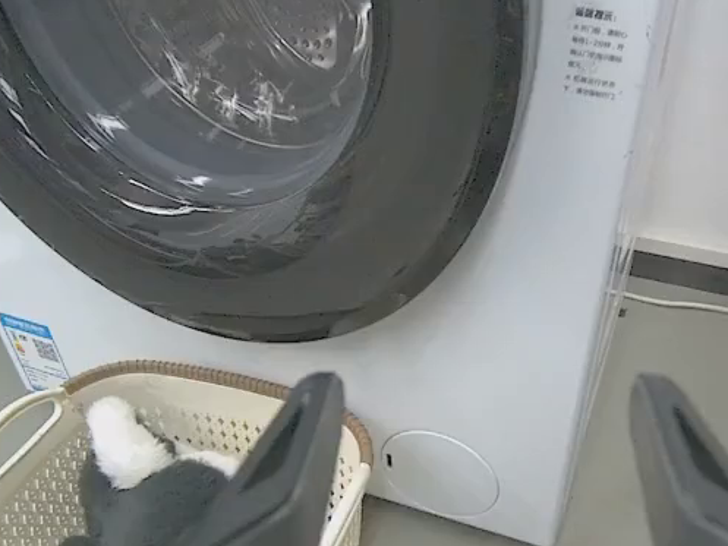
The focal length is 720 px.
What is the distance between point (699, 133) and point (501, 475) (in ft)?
1.807

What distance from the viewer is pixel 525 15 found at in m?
0.357

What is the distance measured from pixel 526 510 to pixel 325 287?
0.278m

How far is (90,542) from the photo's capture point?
2.156ft

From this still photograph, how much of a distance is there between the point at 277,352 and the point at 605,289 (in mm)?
293

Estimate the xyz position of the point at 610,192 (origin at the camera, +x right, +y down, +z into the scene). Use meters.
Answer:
(0.148, -0.049, 0.424)

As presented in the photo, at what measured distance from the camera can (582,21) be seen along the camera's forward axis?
38.5 cm

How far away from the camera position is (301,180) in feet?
1.766

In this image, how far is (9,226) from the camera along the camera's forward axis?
0.694 meters

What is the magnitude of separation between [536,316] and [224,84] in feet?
0.943

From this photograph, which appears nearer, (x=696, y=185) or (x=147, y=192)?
(x=147, y=192)

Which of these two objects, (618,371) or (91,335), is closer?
(91,335)

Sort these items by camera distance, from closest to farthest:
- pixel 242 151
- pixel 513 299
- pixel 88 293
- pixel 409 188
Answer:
pixel 409 188, pixel 513 299, pixel 242 151, pixel 88 293

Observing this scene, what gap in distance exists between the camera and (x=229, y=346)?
0.651m

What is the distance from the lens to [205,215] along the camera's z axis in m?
0.569

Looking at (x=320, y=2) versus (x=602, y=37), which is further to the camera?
(x=320, y=2)

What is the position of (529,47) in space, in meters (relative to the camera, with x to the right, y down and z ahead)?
(0.085, -0.115, 0.374)

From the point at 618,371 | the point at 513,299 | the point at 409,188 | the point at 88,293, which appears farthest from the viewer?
the point at 618,371

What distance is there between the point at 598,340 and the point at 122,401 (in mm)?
418

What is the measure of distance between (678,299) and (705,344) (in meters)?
0.099

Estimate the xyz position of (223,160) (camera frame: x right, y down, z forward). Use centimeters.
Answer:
(-10.6, -8.6, 58.8)

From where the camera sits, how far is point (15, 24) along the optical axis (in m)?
0.579

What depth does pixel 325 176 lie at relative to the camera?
1.597 feet
